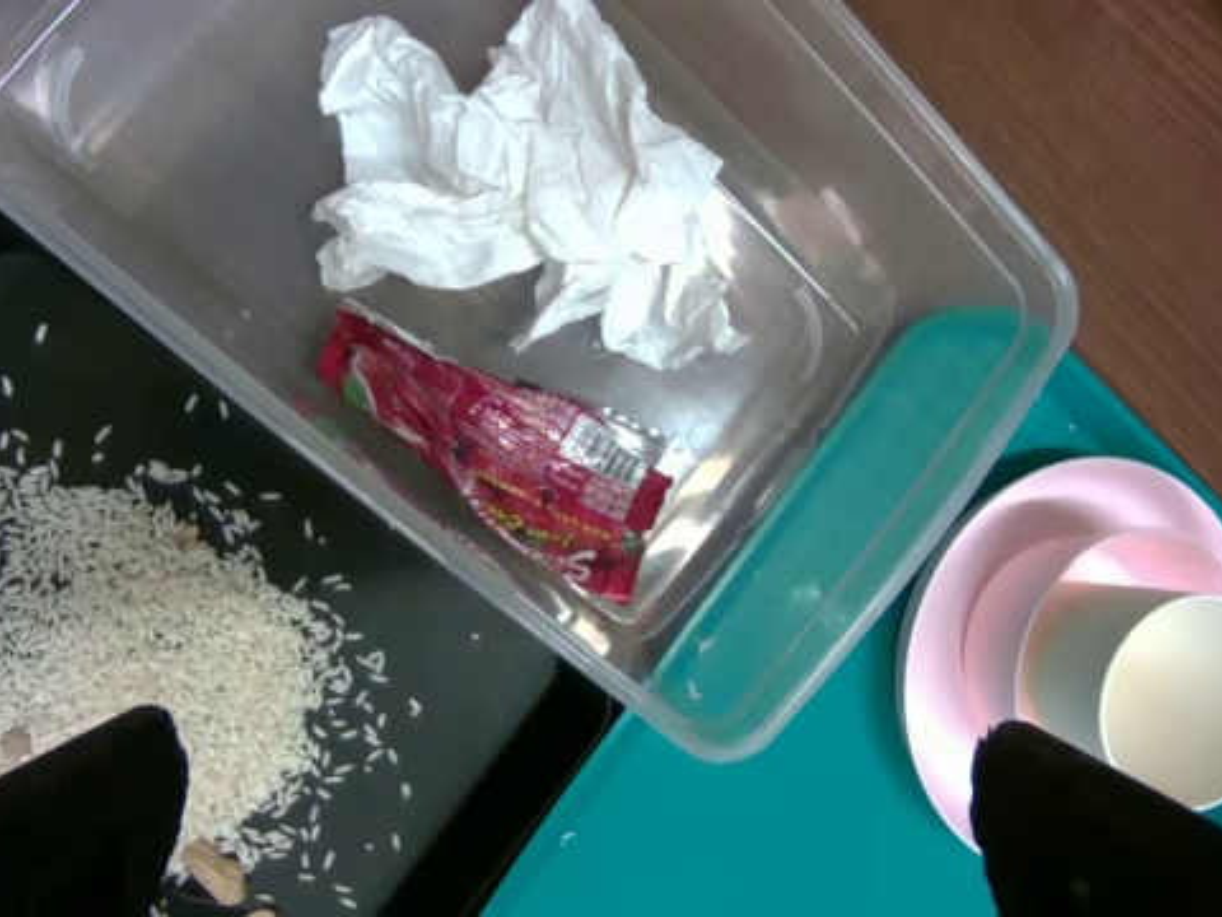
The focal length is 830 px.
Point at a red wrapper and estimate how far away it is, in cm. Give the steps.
Location: (543, 459)
Edges: (320, 372), (650, 526)
Size in pixels = √((650 − 320)² + (526 − 372)²) = 364 px
Actual size ≈ 12.9 cm
Distance from the camera = focal length × actual size / size in pixels = 830 × 12.9 / 364 = 29.4 cm
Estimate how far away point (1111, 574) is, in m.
0.32
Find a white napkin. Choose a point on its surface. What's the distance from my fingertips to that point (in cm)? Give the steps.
Where the fingertips would meet: pixel (576, 754), depth ≈ 9.5 cm
White napkin: pixel (515, 177), depth ≈ 26.2 cm
Ahead = object depth − fingertip depth = 26.2 − 9.5 = 16.7 cm
Right of the fingertips ≈ -2.1 cm
Down from the fingertips ≈ -12.4 cm
Distance = √(ahead² + right² + down²) = √(16.7² + (-2.1)² + (-12.4)²) = 20.9 cm
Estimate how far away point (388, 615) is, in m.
0.31
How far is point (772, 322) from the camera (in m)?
0.33
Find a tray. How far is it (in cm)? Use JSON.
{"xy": [798, 831], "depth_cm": 35.5}
